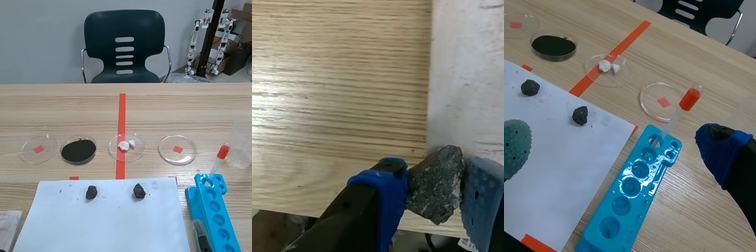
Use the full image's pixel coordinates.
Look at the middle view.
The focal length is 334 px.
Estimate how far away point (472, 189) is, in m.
0.134
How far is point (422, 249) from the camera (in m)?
0.938
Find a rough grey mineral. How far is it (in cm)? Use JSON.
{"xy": [434, 188], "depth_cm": 14.2}
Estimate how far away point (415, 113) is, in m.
0.127
